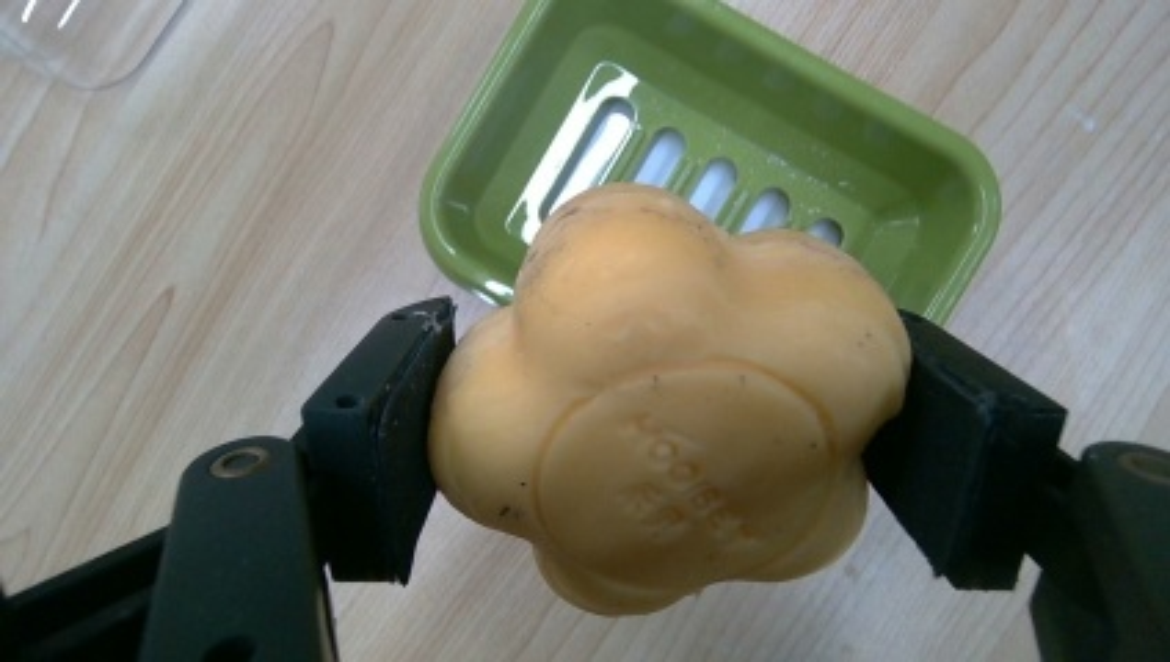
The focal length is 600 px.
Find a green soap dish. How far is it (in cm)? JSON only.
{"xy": [655, 92], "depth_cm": 16.7}
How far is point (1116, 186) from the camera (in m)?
0.173
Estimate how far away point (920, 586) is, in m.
0.178
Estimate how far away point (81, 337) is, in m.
0.190
